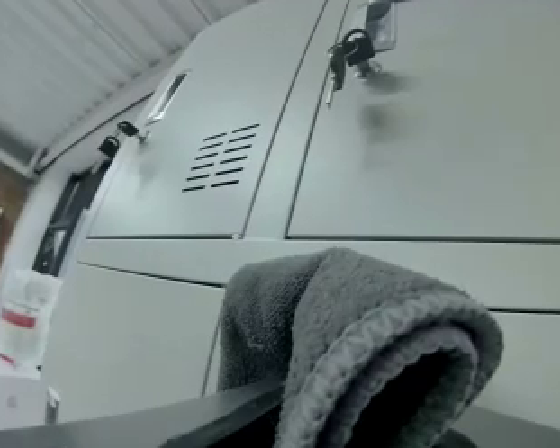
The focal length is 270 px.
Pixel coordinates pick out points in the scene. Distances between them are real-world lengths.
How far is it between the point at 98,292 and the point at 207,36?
1.468 ft

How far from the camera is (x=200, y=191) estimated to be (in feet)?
0.715

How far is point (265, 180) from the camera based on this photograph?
0.185 meters

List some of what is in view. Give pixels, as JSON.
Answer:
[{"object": "cloth", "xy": [348, 346]}]

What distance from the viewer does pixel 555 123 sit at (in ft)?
0.332

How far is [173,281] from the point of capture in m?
0.188

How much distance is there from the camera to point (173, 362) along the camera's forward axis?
15.7 cm

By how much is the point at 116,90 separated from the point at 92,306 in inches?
106.91

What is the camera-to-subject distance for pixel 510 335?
0.259 feet

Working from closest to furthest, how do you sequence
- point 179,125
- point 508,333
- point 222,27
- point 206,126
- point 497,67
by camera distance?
point 508,333
point 497,67
point 206,126
point 179,125
point 222,27

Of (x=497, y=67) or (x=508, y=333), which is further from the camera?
(x=497, y=67)

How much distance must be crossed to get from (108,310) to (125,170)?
18.8 cm

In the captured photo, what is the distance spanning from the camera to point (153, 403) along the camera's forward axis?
0.151m

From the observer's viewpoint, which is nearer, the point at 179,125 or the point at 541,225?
the point at 541,225

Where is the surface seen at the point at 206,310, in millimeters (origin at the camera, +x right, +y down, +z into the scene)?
(-46, 52, 161)

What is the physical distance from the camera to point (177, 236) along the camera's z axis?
0.688 ft

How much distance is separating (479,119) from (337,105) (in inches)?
3.80

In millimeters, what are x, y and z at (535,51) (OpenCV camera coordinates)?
(172, -127, 124)
